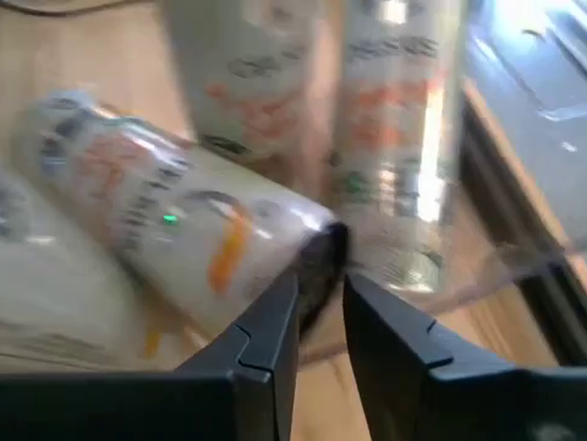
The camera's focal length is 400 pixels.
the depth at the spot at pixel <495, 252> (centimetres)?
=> 22 cm
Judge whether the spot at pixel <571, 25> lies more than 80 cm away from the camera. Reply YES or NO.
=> NO
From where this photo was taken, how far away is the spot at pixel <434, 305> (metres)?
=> 0.21 m
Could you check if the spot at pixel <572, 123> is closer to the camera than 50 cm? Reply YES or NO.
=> YES
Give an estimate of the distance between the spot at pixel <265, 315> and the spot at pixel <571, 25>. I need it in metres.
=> 0.37 m
